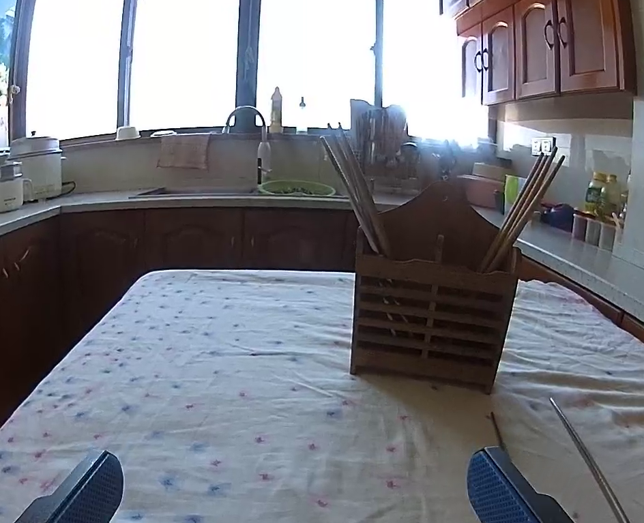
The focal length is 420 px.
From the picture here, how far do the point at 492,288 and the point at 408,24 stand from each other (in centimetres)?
213.8

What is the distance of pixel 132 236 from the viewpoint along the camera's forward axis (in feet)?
4.608

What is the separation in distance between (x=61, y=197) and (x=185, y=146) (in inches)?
24.41

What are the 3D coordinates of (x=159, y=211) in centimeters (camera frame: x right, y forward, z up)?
(-56.1, 139.3, 18.7)

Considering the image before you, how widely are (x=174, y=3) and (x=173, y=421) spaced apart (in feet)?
7.536

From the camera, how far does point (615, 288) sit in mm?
608

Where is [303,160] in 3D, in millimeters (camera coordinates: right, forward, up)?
(-81, 1911, 468)

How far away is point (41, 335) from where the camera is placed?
1216 mm

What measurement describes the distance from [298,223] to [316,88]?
3.146ft

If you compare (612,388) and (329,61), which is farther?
(329,61)

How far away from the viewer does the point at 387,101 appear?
6.827 ft

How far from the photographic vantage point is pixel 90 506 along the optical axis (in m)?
0.074

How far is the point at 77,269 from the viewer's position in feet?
4.618

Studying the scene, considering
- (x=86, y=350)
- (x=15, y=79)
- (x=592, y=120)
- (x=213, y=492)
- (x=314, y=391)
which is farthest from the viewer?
(x=15, y=79)

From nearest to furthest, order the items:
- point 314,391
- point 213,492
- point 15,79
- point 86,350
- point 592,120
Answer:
point 213,492 < point 314,391 < point 86,350 < point 592,120 < point 15,79

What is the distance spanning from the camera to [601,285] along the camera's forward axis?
25.39 inches

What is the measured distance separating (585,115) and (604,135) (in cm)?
11.2

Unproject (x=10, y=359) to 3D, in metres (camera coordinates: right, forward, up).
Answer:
(-0.955, 1.011, -0.265)

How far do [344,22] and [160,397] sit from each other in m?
2.170

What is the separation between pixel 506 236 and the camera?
0.371m

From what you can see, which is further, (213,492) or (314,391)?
(314,391)

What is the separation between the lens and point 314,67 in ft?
6.600
